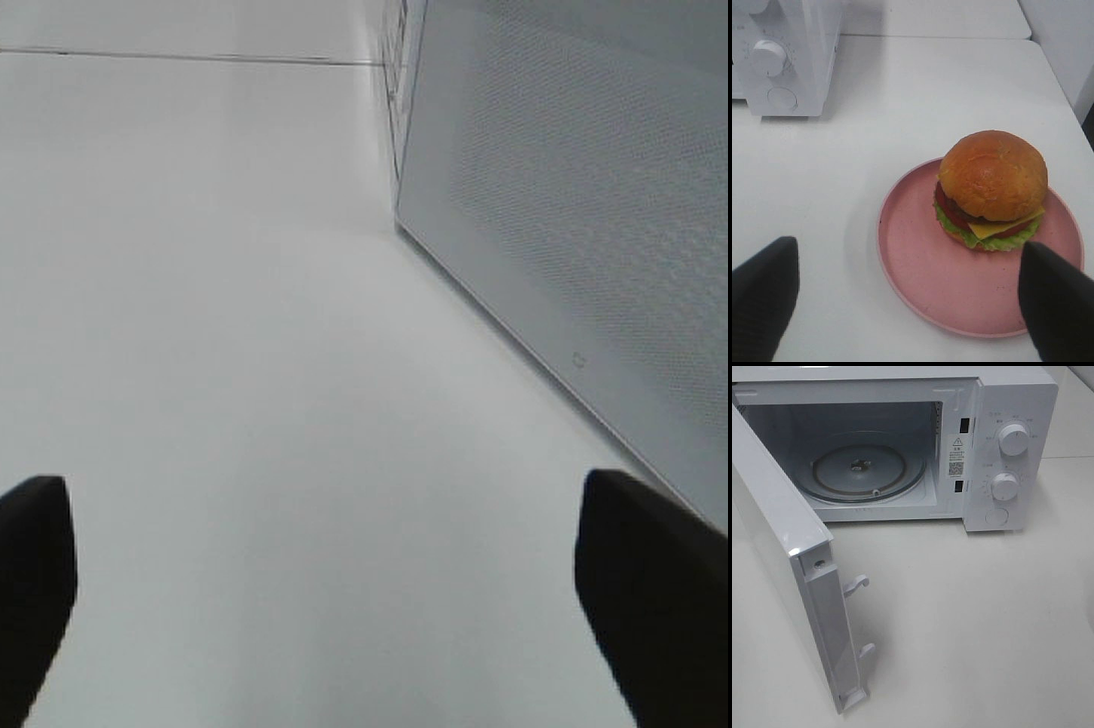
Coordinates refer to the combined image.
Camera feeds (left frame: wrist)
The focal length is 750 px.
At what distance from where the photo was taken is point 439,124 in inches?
17.29

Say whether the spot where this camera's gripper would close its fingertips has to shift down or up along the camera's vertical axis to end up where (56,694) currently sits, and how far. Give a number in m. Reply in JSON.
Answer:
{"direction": "down", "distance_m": 0.109}

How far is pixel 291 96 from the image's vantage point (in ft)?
2.06

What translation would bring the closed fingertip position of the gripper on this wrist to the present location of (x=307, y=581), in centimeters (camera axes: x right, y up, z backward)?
(-2.0, -7.5, -23.2)

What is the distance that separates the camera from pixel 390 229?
20.73 inches

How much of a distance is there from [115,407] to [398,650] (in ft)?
0.64

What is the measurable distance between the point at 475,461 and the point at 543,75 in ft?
0.65

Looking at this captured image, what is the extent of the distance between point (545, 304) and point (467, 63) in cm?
13.8

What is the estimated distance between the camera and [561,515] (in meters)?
0.39

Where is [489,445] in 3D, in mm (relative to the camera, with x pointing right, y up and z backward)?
(68, -44, -415)

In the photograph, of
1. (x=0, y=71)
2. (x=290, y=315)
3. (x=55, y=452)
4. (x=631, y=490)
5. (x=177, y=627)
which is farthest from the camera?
(x=0, y=71)

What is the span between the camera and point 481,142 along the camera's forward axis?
41.7cm

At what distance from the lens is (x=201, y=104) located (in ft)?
2.01

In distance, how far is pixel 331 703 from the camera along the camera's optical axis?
1.054 ft

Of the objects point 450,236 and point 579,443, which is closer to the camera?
point 579,443

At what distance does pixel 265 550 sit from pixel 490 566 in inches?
4.27

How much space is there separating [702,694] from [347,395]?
341 millimetres

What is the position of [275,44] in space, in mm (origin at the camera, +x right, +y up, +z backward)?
(-83, 297, -685)

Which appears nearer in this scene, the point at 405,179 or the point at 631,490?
the point at 631,490

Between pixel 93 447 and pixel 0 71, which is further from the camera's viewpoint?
pixel 0 71

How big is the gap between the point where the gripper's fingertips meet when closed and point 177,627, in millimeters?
243

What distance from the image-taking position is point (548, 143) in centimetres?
37.6

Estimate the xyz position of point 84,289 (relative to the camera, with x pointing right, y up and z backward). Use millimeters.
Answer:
(-178, 48, -467)

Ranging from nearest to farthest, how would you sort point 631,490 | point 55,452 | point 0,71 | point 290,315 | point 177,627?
1. point 631,490
2. point 177,627
3. point 55,452
4. point 290,315
5. point 0,71

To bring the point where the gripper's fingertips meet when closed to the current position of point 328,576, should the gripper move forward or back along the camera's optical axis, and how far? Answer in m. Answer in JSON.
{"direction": "forward", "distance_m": 0.235}

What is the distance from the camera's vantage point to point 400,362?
1.471 feet

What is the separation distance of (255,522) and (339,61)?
1.517 ft
